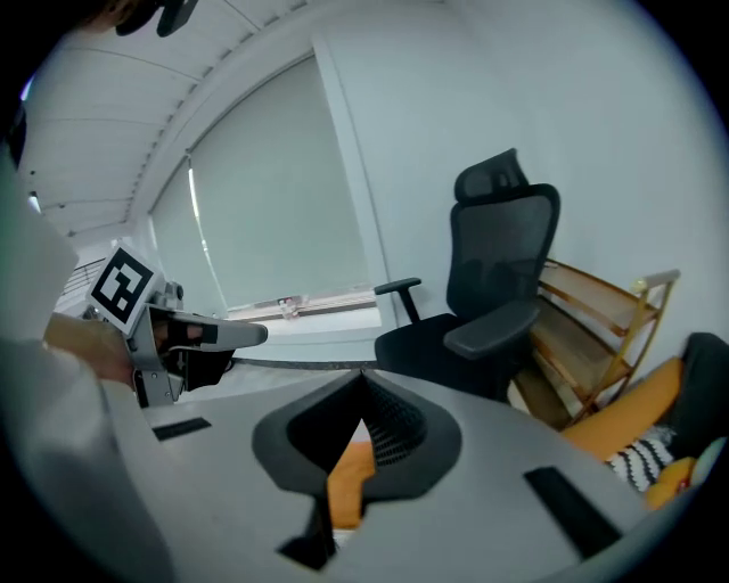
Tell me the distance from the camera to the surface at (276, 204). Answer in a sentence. The surface at (276, 204) appears at a camera distance of 107.5 centimeters.
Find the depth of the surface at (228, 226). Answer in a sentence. In camera coordinates, the surface at (228, 226) has a depth of 121.7 centimeters.
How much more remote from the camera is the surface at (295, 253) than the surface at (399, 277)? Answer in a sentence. Relative to the surface at (399, 277), the surface at (295, 253) is further back by 25.2 centimeters.
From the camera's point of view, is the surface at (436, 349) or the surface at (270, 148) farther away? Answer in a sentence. For the surface at (270, 148) versus the surface at (436, 349), the deeper object is the surface at (270, 148).
